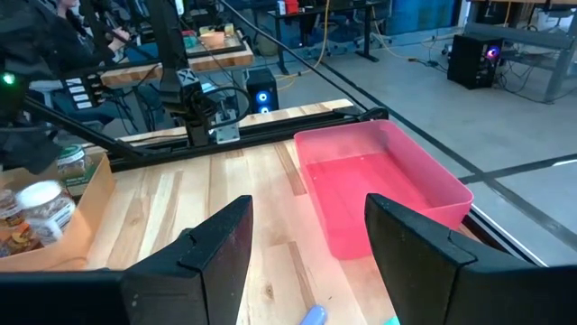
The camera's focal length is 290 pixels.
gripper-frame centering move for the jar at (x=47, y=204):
left 33.1cm and down 13.0cm
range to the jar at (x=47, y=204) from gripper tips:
43.2cm
